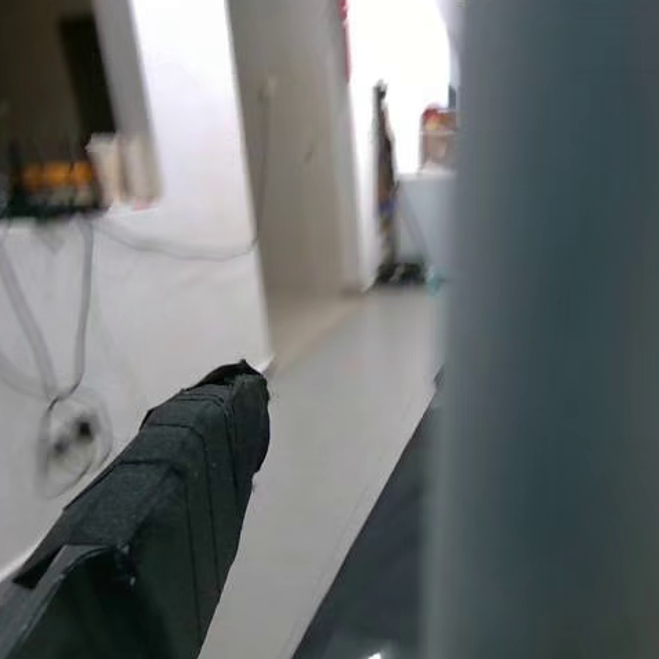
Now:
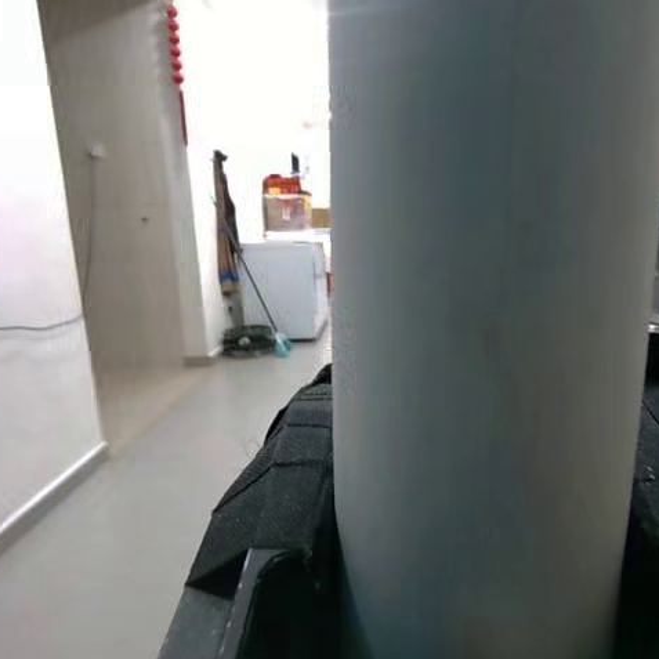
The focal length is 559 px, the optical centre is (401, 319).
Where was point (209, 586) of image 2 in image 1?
on the gripper
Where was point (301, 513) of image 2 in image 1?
on the gripper
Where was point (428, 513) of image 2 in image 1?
out of view
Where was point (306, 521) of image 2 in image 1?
on the gripper
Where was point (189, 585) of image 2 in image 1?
on the gripper
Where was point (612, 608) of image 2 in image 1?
on the gripper
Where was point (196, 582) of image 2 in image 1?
on the gripper
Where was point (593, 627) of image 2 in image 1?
on the gripper
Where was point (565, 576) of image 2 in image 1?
on the gripper
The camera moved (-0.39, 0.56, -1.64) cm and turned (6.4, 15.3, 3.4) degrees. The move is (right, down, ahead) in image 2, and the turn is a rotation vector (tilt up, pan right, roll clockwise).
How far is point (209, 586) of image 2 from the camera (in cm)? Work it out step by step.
Same point in image 1: it moves with the camera, so can't triangulate
Depth ≈ 5.5 cm
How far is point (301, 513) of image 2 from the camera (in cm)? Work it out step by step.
Same point in image 1: it moves with the camera, so can't triangulate
Depth ≈ 6.1 cm
